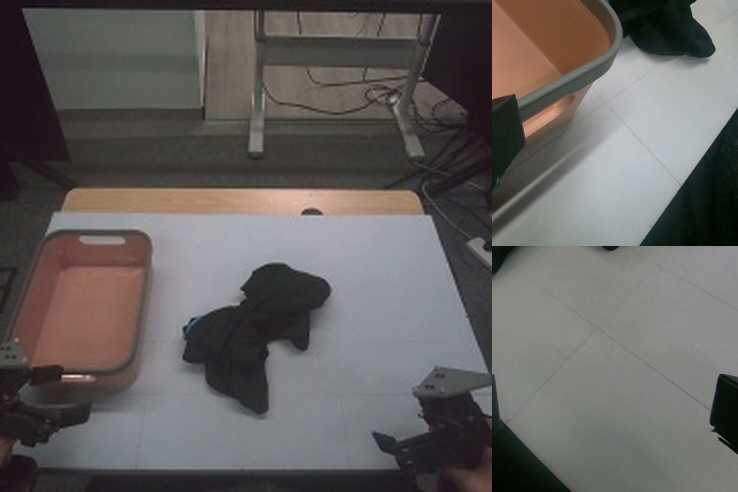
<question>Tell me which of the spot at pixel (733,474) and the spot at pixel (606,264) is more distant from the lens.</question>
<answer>spot at pixel (606,264)</answer>
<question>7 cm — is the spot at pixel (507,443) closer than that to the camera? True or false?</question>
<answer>False.</answer>
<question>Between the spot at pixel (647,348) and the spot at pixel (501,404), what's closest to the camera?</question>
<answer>spot at pixel (501,404)</answer>
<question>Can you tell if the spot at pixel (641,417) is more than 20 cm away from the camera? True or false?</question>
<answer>False.</answer>
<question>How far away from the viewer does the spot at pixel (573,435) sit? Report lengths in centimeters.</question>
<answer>16.3</answer>
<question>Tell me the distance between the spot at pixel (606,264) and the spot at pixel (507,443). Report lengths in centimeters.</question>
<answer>18.6</answer>
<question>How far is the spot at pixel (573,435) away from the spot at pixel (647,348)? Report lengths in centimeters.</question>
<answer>9.2</answer>
